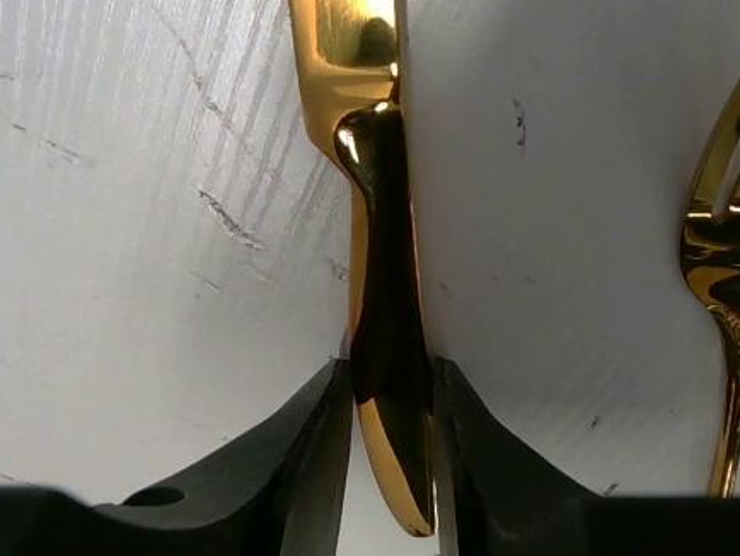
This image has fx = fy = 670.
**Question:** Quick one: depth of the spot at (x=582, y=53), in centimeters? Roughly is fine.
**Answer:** 11 centimeters

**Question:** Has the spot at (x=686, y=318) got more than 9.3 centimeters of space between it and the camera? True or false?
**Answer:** True

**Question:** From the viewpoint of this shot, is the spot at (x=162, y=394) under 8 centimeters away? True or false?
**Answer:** False

